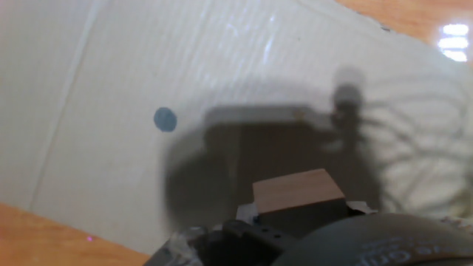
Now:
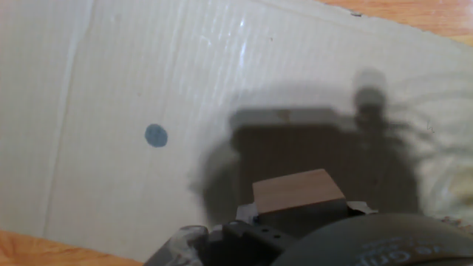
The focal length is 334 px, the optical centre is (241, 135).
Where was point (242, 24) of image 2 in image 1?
[271, 19]
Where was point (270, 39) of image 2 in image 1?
[297, 38]
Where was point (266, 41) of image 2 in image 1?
[293, 39]
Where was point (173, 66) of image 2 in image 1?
[194, 51]
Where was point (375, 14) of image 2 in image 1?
[403, 29]
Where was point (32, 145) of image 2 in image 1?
[31, 111]
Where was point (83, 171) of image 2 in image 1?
[82, 147]
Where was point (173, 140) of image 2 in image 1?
[182, 126]
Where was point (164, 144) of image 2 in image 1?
[172, 129]
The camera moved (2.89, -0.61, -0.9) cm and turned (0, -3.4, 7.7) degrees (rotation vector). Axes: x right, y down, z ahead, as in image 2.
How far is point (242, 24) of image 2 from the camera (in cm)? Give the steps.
Match in image 1: (271, 19)
Lens distortion: small
Without the rotation = (271, 19) rotated by (0, 3.4, -7.7) degrees = (275, 14)
Disparity in x = 275 − 242 = 33 px
Pixels from centre = 275 − 241 = 34 px
Depth = (focal length × move right − pixels from centre × move ahead) / disparity = (334 × 2.89 − 34 × (-0.9)) / 33 = (965.26 − (-30.6)) / 33 = 995.86 / 33 = 30.2 cm
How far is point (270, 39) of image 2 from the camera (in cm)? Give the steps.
Match in image 1: (297, 38)
Lens distortion: small
Without the rotation = (297, 38) rotated by (0, 3.4, -7.7) degrees = (304, 29)
Disparity in x = 304 − 270 = 34 px
Pixels from centre = 304 − 241 = 63 px
Depth = (focal length × move right − pixels from centre × move ahead) / disparity = (334 × 2.89 − 63 × (-0.9)) / 34 = (965.26 − (-56.7)) / 34 = 1021.96 / 34 = 30.1 cm
